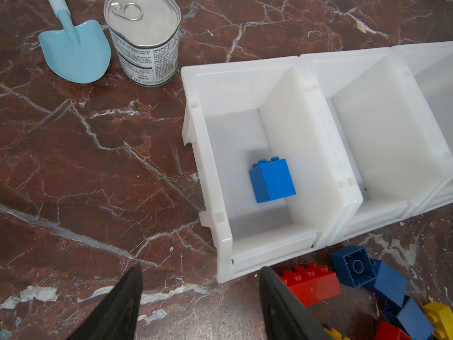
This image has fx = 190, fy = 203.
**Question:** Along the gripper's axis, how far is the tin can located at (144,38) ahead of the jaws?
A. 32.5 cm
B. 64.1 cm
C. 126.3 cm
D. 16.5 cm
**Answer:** D

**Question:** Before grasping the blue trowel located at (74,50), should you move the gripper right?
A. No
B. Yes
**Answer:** A

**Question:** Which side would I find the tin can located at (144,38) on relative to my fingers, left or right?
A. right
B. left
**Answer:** B

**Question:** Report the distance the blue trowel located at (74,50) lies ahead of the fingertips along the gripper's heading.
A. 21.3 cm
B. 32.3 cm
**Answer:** A

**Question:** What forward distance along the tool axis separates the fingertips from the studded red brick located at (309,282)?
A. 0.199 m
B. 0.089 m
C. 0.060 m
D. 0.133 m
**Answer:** C

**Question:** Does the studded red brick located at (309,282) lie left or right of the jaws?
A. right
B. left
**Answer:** A

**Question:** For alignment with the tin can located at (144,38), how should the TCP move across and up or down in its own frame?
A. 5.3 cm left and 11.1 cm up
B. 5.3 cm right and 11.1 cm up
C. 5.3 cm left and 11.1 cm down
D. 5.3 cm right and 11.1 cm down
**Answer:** A

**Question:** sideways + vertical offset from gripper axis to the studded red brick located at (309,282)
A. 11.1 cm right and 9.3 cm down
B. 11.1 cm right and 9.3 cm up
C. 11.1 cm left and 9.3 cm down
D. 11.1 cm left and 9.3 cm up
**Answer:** A

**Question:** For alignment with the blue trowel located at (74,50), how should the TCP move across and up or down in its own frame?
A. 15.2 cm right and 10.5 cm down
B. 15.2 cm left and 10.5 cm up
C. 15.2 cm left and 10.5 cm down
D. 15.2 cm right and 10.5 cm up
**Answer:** B

